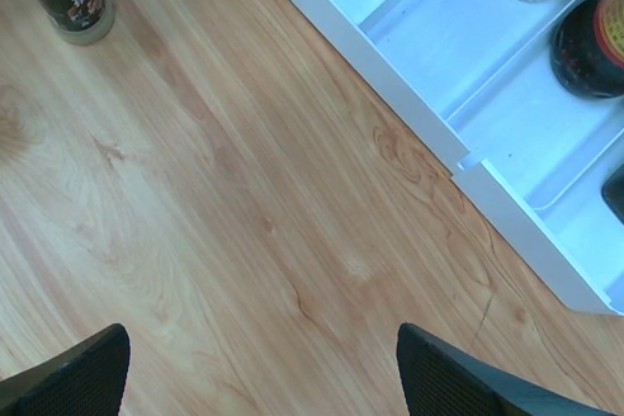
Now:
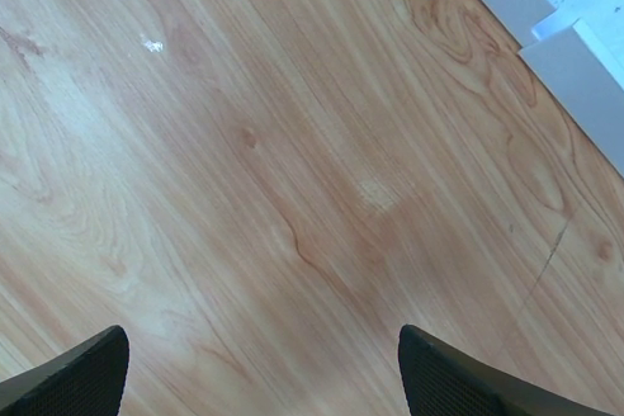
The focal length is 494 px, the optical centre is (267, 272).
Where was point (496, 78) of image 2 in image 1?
[437, 193]
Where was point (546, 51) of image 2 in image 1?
[467, 177]
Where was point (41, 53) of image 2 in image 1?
[123, 159]
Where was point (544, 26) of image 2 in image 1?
[464, 161]
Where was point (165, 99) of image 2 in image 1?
[209, 195]
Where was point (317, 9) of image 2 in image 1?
[317, 143]
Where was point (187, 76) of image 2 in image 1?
[226, 180]
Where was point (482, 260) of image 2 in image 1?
[435, 320]
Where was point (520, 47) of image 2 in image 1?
[451, 174]
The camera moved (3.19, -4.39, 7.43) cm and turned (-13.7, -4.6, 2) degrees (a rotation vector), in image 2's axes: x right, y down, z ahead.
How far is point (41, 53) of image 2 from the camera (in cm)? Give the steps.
In image 1: (123, 159)
Lens distortion: small
Without the rotation = (123, 159) rotated by (13.7, 4.6, -2) degrees = (149, 34)
Parallax in x = 149 - 41 = 108 px
Pixels from centre = 149 - 267 = -118 px
Depth = (focal length * move right - pixels from centre * move ahead) / parallax = (494 * 3.19 - (-118) * 7.43) / 108 = (1575.86 - (-876.74)) / 108 = 2452.6 / 108 = 22.7 cm
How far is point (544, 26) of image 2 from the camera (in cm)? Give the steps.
In image 1: (464, 161)
Lens distortion: small
Without the rotation = (464, 161) rotated by (13.7, 4.6, -2) degrees = (526, 11)
Parallax in x = 526 - 544 = -18 px
Pixels from centre = 526 - 267 = 259 px
Depth = (focal length * move right - pixels from centre * move ahead) / parallax = (494 * 3.19 - 259 * 7.43) / (-18) = (1575.86 - 1924.37) / (-18) = -348.51 / (-18) = 19.4 cm
